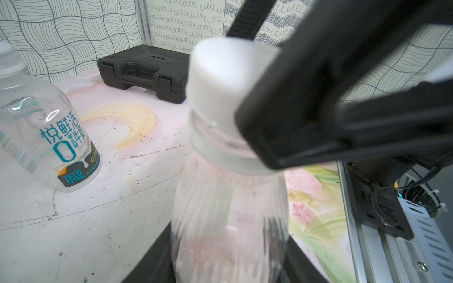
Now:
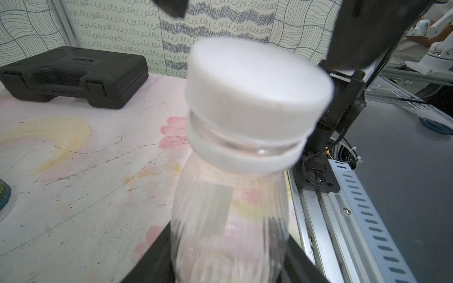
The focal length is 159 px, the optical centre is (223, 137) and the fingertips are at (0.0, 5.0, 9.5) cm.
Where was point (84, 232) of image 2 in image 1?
[147, 207]
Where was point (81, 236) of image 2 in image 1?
[145, 211]
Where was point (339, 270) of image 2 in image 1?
out of view
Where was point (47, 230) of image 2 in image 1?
[121, 197]
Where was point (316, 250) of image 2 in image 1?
out of view
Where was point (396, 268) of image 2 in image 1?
out of view
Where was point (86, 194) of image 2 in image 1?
[150, 175]
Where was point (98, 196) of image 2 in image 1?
[159, 179]
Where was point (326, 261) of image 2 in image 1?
out of view
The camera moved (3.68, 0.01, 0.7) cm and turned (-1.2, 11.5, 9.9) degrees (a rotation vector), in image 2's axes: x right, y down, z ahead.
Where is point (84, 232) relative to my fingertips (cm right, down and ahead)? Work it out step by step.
In image 1: (147, 207)
Lens distortion: small
Corrected for the turn = (147, 207) rotated by (1.2, -11.5, -9.9) degrees = (120, 227)
Disparity in x = 120 - 84 = 36 px
Pixels from centre = 120 - 223 = -103 px
Depth = (focal length × move right - pixels from centre × move ahead) / disparity = (159 × 3.68 - (-103) × 0.7) / 36 = (585.12 - (-72.1)) / 36 = 657.22 / 36 = 18.3 cm
Right of the camera ≈ -16.0 cm
Down from the camera ≈ 10.3 cm
From the fingertips = (right, down, depth) - fingertips = (-16.0, 10.3, 18.3) - (0.0, 5.0, 9.5) = (-16.0, 5.3, 8.8) cm
Between the fingers? no
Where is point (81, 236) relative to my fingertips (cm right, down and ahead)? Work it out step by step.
In image 1: (145, 211)
Lens distortion: small
Corrected for the turn = (145, 211) rotated by (1.2, -11.5, -9.9) degrees = (118, 232)
Disparity in x = 118 - 81 = 37 px
Pixels from centre = 118 - 223 = -105 px
Depth = (focal length × move right - pixels from centre × move ahead) / disparity = (159 × 3.68 - (-105) × 0.7) / 37 = (585.12 - (-73.5)) / 37 = 658.62 / 37 = 17.8 cm
Right of the camera ≈ -15.9 cm
Down from the camera ≈ 10.5 cm
From the fingertips = (right, down, depth) - fingertips = (-15.9, 10.5, 17.8) - (0.0, 5.0, 9.5) = (-15.9, 5.5, 8.3) cm
Between the fingers? no
